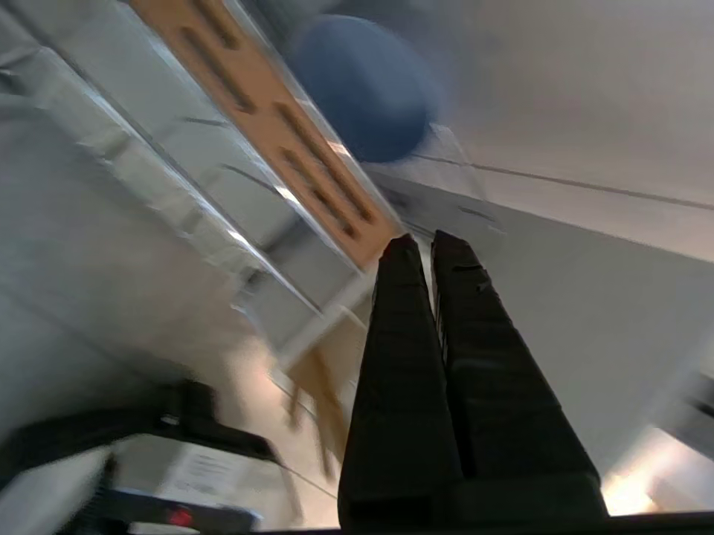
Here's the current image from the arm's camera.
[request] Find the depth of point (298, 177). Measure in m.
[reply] Estimated at 0.319 m.
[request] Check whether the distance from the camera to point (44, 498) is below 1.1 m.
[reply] yes
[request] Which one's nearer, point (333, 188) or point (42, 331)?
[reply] Point (333, 188) is nearer the lens.
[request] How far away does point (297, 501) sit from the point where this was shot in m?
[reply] 0.872 m from the camera.
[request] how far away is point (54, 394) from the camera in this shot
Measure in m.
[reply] About 0.897 m.
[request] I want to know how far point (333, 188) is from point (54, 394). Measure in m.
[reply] Around 0.822 m, point to point.
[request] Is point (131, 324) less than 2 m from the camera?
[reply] yes
